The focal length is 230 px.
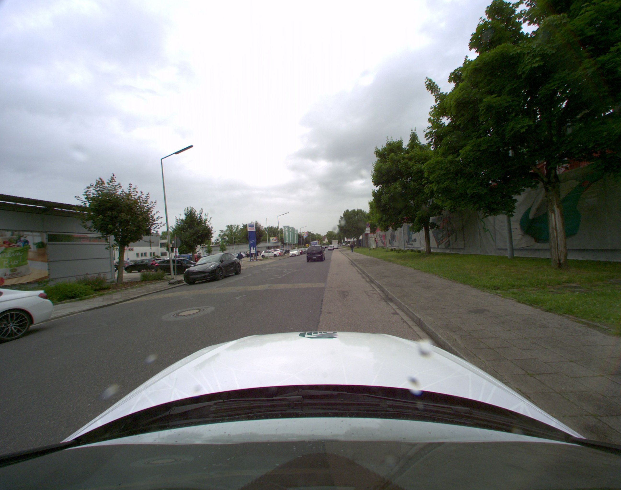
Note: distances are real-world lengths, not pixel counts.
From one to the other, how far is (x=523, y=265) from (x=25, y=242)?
2302 centimetres

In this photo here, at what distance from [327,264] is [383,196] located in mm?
6591

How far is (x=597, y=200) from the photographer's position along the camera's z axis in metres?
7.80

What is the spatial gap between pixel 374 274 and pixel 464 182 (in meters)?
5.36

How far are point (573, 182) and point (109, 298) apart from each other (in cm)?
1944

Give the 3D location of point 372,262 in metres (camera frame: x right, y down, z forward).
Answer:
(4.18, 1.33, 16.92)

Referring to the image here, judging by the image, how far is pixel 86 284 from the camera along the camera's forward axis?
1190 centimetres

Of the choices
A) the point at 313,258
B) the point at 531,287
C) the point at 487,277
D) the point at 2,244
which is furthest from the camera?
the point at 313,258

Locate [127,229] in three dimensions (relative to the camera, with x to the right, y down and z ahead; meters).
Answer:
(-11.48, -0.85, 14.26)

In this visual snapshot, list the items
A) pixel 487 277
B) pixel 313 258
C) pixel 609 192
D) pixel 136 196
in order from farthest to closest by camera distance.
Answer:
pixel 313 258 > pixel 136 196 > pixel 609 192 > pixel 487 277

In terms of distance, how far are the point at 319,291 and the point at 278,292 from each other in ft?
4.59

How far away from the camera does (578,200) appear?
27.8ft

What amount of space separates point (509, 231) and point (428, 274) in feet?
17.7

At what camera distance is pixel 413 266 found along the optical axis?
1137cm

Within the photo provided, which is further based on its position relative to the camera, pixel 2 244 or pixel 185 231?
pixel 185 231

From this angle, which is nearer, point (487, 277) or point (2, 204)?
point (487, 277)

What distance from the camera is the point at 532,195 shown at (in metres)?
10.4

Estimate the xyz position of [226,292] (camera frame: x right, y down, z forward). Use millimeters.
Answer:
(-3321, 1810, 8763)

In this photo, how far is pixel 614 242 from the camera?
747cm

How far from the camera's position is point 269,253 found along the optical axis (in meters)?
49.0

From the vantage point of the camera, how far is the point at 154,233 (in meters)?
16.3

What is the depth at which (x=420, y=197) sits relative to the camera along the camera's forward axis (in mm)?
14336
